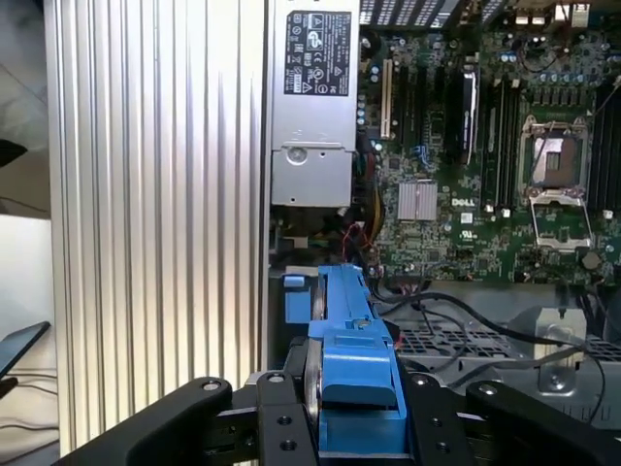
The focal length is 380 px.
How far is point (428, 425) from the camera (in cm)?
8.1
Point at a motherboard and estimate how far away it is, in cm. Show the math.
Position in the image: (497, 143)
Edge pixels: (488, 32), (488, 281)
Size in the image = 281 - 32 = 249 px
Physical size ~ 28.8 cm
Distance from the camera = focal length * physical size / size in the image = 380 * 28.8 / 249 = 44.0 cm
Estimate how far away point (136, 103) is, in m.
0.466
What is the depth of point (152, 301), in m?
0.485
